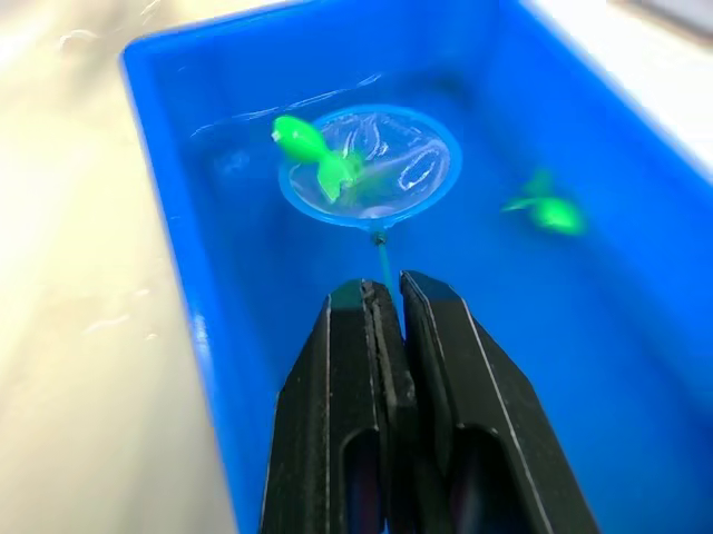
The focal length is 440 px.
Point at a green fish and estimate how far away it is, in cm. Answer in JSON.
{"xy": [553, 214], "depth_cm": 19.4}
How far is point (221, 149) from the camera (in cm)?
23.1
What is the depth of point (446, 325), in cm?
6.9
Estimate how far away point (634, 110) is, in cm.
16.4
